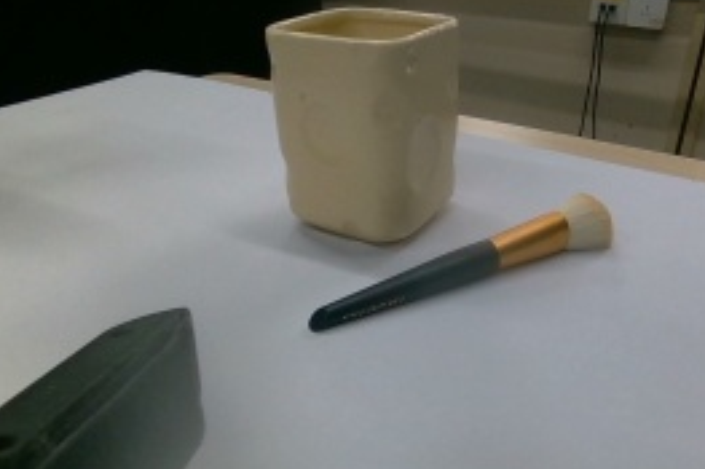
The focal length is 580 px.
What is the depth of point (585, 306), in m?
0.277
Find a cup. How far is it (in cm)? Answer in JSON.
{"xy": [363, 60], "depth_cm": 26.3}
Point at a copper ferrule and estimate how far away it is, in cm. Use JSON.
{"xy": [532, 242], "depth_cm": 30.2}
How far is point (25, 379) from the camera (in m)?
0.238
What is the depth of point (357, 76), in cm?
26.8
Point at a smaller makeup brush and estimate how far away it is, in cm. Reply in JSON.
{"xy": [574, 229], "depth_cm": 31.1}
